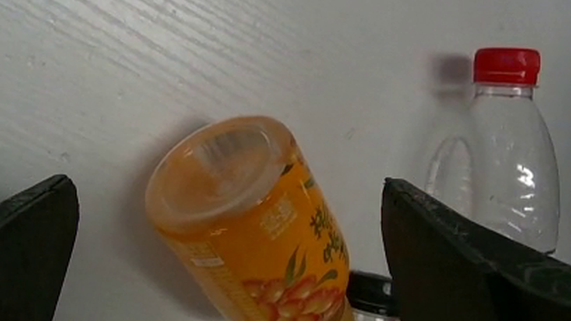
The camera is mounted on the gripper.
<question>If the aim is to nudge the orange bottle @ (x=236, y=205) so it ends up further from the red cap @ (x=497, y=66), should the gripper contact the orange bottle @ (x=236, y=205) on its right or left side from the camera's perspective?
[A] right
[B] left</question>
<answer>A</answer>
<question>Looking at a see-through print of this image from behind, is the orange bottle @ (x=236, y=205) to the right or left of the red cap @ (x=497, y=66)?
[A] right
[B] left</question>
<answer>A</answer>
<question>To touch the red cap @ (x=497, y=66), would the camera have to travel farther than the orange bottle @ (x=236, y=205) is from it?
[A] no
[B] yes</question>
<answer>B</answer>
